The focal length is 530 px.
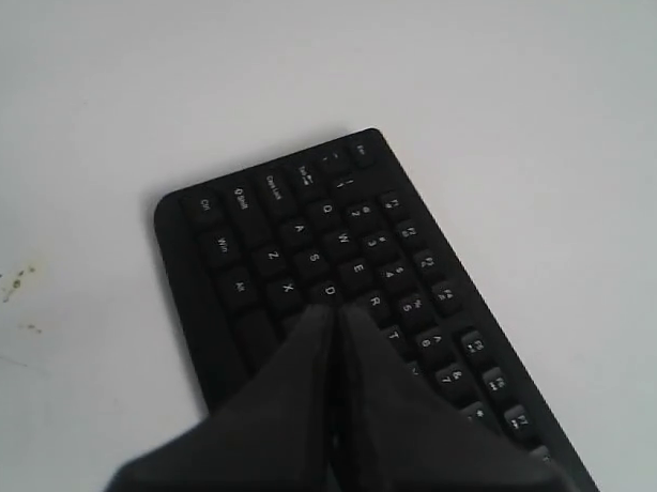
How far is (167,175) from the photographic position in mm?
300

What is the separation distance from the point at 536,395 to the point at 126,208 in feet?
0.76

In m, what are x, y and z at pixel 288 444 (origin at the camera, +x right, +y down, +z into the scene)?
(-0.005, 0.023, 0.062)

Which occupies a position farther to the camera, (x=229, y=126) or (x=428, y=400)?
(x=229, y=126)

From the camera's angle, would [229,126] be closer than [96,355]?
No

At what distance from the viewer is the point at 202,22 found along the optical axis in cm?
35.3

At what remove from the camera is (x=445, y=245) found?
0.29 metres

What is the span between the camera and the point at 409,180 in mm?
304

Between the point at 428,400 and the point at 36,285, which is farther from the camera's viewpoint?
the point at 36,285

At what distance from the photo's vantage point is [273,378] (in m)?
0.08

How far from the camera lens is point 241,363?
0.25 m

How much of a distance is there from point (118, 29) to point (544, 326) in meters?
0.32

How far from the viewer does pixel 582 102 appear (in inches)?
14.87

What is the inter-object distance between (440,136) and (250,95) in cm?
12.6

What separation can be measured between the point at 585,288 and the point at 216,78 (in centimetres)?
25.9

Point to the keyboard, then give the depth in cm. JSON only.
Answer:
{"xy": [255, 233], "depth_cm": 27.4}

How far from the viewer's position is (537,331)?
29.6 cm

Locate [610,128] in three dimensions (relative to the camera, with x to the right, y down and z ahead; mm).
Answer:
(198, -82, 371)
